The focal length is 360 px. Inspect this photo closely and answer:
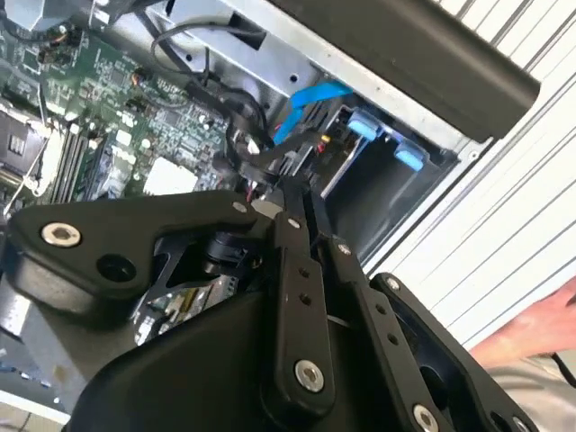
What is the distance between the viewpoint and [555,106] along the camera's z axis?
12.48 inches

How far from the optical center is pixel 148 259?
0.245 feet

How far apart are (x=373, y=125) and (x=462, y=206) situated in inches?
9.23

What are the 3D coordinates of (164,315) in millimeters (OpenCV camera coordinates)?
(-156, 129, 453)

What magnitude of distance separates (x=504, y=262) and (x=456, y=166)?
0.282m

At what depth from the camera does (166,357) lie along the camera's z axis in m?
0.063

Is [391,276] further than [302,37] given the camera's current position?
No

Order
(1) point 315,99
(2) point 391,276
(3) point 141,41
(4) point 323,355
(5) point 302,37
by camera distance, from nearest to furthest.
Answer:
(4) point 323,355
(2) point 391,276
(5) point 302,37
(1) point 315,99
(3) point 141,41

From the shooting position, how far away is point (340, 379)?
0.250 ft

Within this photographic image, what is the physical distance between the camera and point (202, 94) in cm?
32.8

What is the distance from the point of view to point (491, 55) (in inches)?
6.40

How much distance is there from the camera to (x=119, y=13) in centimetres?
19.6

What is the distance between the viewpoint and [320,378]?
66mm

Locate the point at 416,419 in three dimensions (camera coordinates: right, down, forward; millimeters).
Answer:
(24, 38, 65)

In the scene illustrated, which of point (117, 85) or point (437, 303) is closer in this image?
point (117, 85)

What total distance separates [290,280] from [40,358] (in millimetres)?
53

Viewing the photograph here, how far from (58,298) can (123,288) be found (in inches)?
0.45

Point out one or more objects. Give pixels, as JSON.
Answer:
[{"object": "blue flat wire", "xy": [310, 98]}, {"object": "black wire connector", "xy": [273, 162]}]
